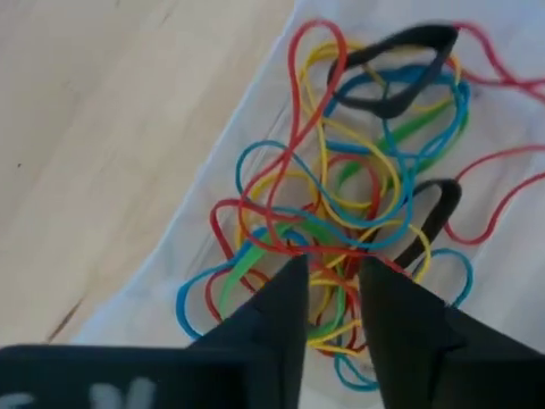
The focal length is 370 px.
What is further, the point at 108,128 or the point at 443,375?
the point at 108,128

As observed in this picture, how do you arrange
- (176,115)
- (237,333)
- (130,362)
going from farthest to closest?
(176,115) > (237,333) > (130,362)

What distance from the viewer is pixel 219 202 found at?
0.173m

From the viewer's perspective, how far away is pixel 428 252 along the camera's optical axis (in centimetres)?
15.2

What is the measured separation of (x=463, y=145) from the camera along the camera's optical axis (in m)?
0.171

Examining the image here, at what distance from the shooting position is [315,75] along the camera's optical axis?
175mm

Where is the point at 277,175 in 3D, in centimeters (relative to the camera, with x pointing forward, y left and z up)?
(15.8, -0.2, 1.2)

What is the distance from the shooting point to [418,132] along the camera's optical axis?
167mm

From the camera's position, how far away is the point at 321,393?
17.9cm

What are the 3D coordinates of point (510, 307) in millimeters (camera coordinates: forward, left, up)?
(175, -118, -51)

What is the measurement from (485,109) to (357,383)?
0.145 metres

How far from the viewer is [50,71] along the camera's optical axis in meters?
0.185

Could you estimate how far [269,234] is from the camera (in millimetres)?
160

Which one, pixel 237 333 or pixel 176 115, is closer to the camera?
pixel 237 333

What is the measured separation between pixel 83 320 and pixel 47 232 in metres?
0.048

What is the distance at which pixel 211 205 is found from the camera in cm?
18.2

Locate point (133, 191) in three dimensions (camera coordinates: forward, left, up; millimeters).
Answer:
(183, 68, 6)

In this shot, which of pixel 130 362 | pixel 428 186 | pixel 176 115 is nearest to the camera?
pixel 130 362

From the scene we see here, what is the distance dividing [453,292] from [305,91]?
121 millimetres

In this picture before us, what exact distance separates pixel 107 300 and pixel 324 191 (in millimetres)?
120

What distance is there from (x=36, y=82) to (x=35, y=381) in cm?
19.1

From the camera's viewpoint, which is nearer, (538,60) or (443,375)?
(443,375)

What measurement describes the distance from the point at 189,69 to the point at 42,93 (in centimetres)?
7.3
